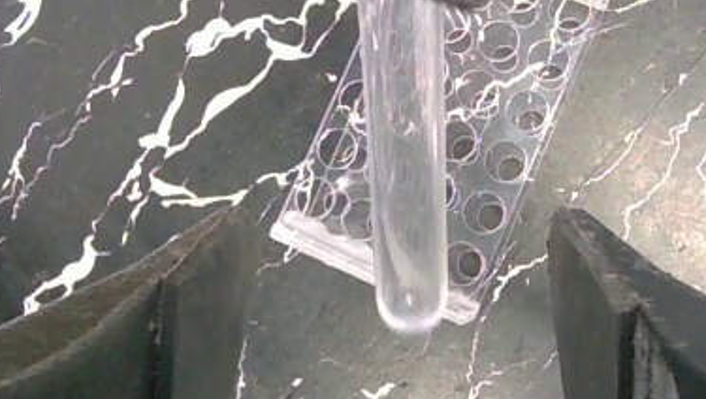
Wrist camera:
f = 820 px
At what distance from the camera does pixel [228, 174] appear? approximately 33.8 centimeters
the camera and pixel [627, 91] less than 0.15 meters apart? no
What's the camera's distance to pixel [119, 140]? approximately 35.3 centimeters
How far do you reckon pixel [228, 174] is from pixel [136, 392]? approximately 24.5 centimeters
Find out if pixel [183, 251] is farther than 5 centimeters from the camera yes
